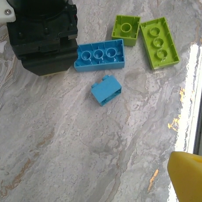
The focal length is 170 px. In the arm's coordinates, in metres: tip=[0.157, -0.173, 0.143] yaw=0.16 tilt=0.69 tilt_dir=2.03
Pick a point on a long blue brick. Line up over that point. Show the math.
Long blue brick: pixel (100, 56)
Spot straight below the gripper: (107, 145)
Offset right in the picture ≈ -0.003 m
Offset up in the picture ≈ 0.114 m
Picture right, in the arm's axes = (cos(yaw), sin(yaw)) = (cos(0.16), sin(0.16)) = (0.987, 0.159)
Picture up, in the arm's axes = (-sin(yaw), cos(yaw)) = (-0.159, 0.987)
Move = offset right · picture right + offset up · picture up = -0.003 · (0.987, 0.159) + 0.114 · (-0.159, 0.987) = (-0.021, 0.112) m
Target = tip + move = (0.157, -0.173) + (-0.021, 0.112) = (0.136, -0.061) m
Length of the move = √((-0.021)² + 0.112²) = 0.114 m
Lined up before the move (within 0.02 m)? 0.114 ≥ 0.02, so no
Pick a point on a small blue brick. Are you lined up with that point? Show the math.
Small blue brick: pixel (106, 90)
Spot straight below the gripper: (107, 145)
Offset right in the picture ≈ 0.005 m
Offset up in the picture ≈ 0.064 m
Picture right, in the arm's axes = (cos(yaw), sin(yaw)) = (cos(0.16), sin(0.16)) = (0.987, 0.159)
Picture up, in the arm's axes = (-sin(yaw), cos(yaw)) = (-0.159, 0.987)
Move = offset right · picture right + offset up · picture up = 0.005 · (0.987, 0.159) + 0.064 · (-0.159, 0.987) = (-0.005, 0.064) m
Target = tip + move = (0.157, -0.173) + (-0.005, 0.064) = (0.152, -0.109) m
Length of the move = √((-0.005)² + 0.064²) = 0.064 m
Lined up (within 0.02 m)? 0.064 ≥ 0.02, so no
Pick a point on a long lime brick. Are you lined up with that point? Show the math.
Long lime brick: pixel (158, 43)
Spot straight below the gripper: (107, 145)
Offset right in the picture ≈ 0.072 m
Offset up in the picture ≈ 0.128 m
Picture right, in the arm's axes = (cos(yaw), sin(yaw)) = (cos(0.16), sin(0.16)) = (0.987, 0.159)
Picture up, in the arm's axes = (-sin(yaw), cos(yaw)) = (-0.159, 0.987)
Move = offset right · picture right + offset up · picture up = 0.072 · (0.987, 0.159) + 0.128 · (-0.159, 0.987) = (0.051, 0.138) m
Target = tip + move = (0.157, -0.173) + (0.051, 0.138) = (0.208, -0.035) m
Length of the move = √(0.051² + 0.138²) = 0.147 m
Lined up (within 0.02 m)? 0.147 ≥ 0.02, so no
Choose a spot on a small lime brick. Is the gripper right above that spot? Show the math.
Small lime brick: pixel (126, 30)
Spot straight below the gripper: (107, 145)
Offset right in the picture ≈ 0.033 m
Offset up in the picture ≈ 0.148 m
Picture right, in the arm's axes = (cos(yaw), sin(yaw)) = (cos(0.16), sin(0.16)) = (0.987, 0.159)
Picture up, in the arm's axes = (-sin(yaw), cos(yaw)) = (-0.159, 0.987)
Move = offset right · picture right + offset up · picture up = 0.033 · (0.987, 0.159) + 0.148 · (-0.159, 0.987) = (0.009, 0.151) m
Target = tip + move = (0.157, -0.173) + (0.009, 0.151) = (0.166, -0.022) m
Length of the move = √(0.009² + 0.151²) = 0.151 m
Lined up (within 0.02 m)? 0.151 ≥ 0.02, so no
